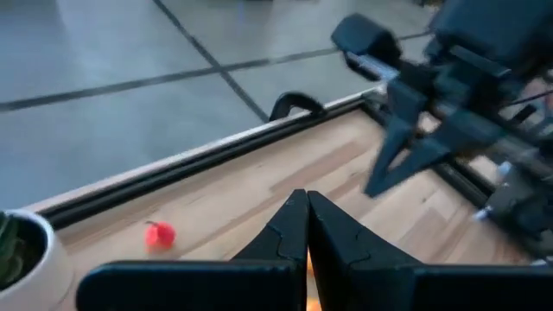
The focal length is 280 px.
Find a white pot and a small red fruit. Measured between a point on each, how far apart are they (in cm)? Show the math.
White pot: pixel (25, 264), depth ≈ 22.1 cm
Small red fruit: pixel (159, 233), depth ≈ 30.1 cm
Gap in the image plane ≈ 7.3 cm
Depth gap = 30.1 − 22.1 = 8.0 cm
Distance = √(gap in the image plane² + depth gap²) = √(7.3² + 8.0²) = 10.8 cm
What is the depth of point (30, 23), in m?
1.849
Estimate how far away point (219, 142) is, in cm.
43.3
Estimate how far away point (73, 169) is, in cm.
125.6
